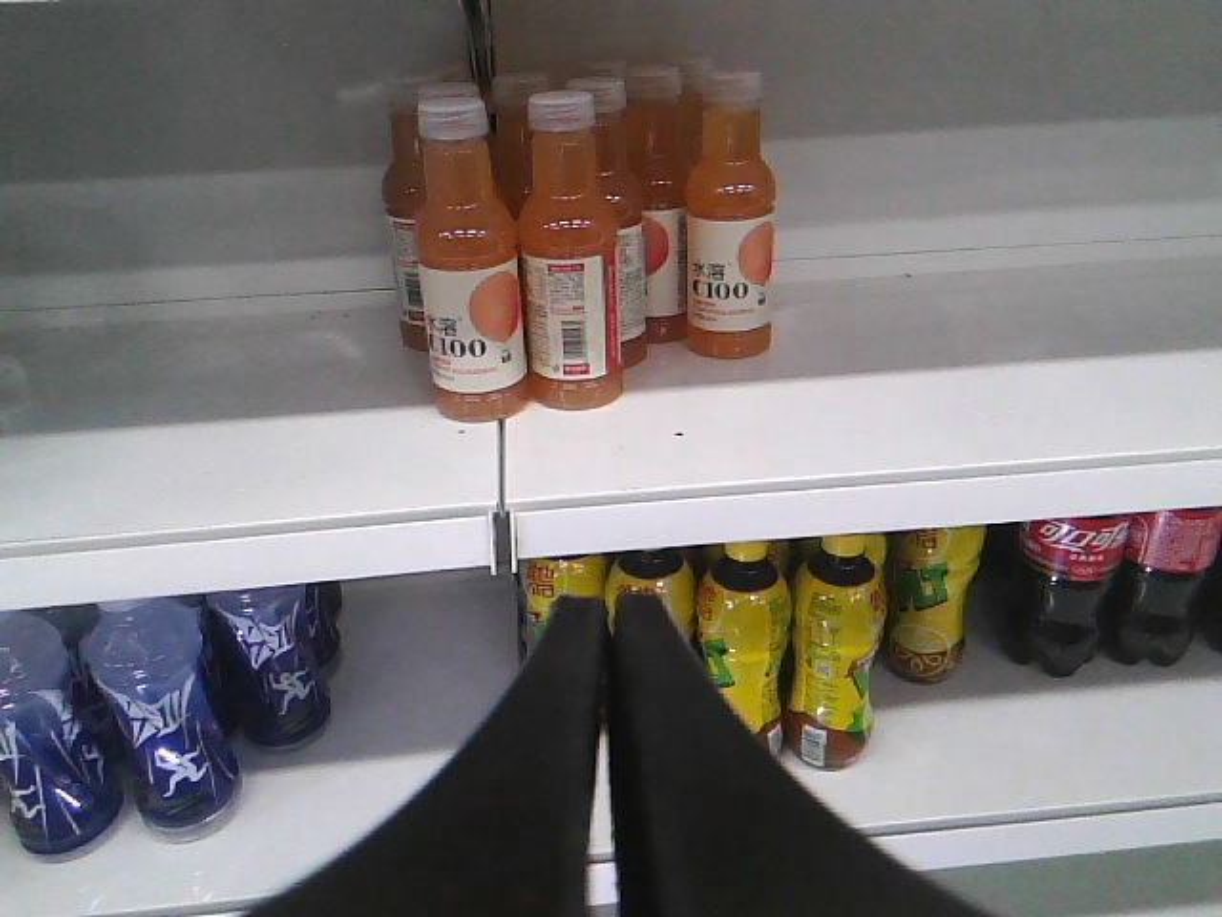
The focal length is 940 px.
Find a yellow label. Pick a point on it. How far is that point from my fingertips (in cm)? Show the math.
Where the fingertips would meet: at (609, 665), depth ≈ 12.0 cm
Yellow label: at (837, 619), depth ≈ 66.4 cm
Forward = object depth - fingertip depth = 66.4 - 12.0 = 54.4 cm
Right of the fingertips ≈ 16.0 cm
Down from the fingertips ≈ 10.4 cm
Straight-line distance = sqrt(forward^2 + right^2 + down^2) = sqrt(54.4^2 + 16.0^2 + 10.4^2) = 57.6 cm
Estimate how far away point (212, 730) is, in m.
0.69
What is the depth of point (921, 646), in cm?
78.4
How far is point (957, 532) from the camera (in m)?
0.73
